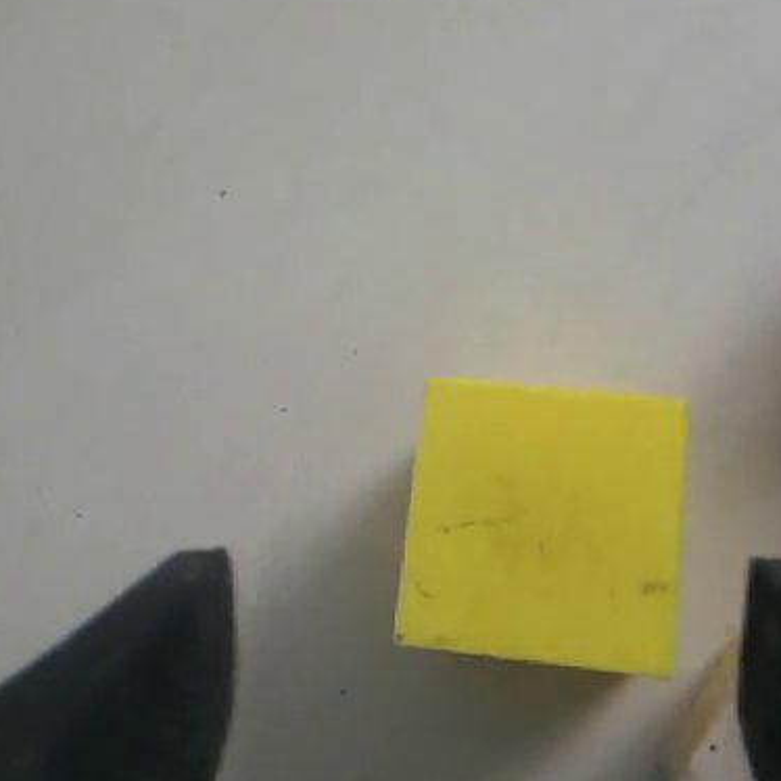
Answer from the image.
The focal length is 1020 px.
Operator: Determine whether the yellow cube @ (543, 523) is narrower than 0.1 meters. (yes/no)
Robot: Yes.
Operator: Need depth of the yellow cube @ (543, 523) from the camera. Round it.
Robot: 0.22 meters.
